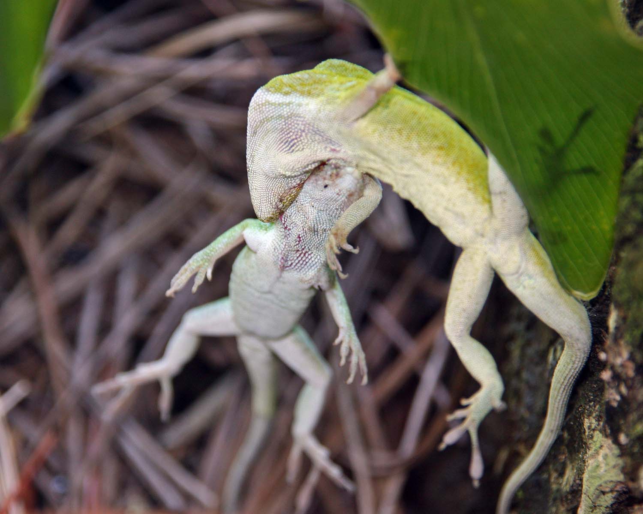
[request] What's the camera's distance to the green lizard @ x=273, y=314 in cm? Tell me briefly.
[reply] Estimated at 13.7 cm.
